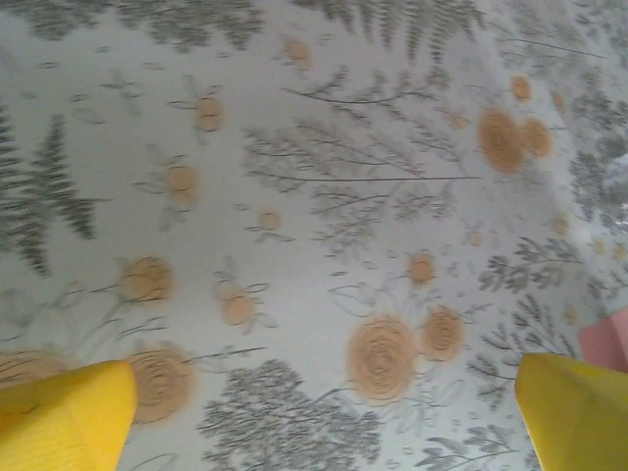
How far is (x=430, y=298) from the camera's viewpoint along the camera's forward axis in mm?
211

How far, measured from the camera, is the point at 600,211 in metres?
0.303

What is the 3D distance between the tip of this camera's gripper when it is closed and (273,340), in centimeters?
7.9

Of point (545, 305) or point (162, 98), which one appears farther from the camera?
point (545, 305)

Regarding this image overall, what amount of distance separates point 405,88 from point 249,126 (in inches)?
4.16

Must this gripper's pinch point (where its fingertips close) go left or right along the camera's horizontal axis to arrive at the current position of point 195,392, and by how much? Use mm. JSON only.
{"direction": "left", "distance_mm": 50}

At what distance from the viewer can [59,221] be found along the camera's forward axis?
0.461ft

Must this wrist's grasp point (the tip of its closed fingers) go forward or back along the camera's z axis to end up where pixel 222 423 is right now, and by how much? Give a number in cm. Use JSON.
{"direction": "forward", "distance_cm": 6.0}

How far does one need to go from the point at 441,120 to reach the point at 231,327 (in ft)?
0.583

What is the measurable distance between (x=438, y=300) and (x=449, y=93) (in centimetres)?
13.5

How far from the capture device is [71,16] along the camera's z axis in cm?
15.4

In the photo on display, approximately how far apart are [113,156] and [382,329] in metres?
0.146

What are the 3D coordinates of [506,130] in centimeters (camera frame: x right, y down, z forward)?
(13.4, -7.4, 26.8)

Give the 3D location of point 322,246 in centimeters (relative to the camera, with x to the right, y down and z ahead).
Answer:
(0.2, 0.5, 18.7)

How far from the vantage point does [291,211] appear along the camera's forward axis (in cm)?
18.3

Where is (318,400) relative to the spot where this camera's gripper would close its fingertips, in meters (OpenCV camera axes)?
(-0.001, 0.040, 0.079)

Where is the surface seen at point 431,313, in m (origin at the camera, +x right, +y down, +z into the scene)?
(0.063, 0.043, 0.210)

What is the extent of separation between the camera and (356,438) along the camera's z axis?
178 millimetres

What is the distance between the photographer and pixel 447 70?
25.1 centimetres

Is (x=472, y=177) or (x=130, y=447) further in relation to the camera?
(x=472, y=177)

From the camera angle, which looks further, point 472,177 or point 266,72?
point 472,177

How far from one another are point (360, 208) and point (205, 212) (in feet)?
0.261

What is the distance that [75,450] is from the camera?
74 mm

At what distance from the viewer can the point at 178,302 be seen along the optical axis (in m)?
0.154

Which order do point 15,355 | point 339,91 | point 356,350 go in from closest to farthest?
point 15,355
point 356,350
point 339,91

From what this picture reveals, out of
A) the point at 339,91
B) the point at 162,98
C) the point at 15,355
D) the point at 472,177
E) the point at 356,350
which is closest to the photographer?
the point at 15,355

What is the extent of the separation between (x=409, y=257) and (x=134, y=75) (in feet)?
0.522
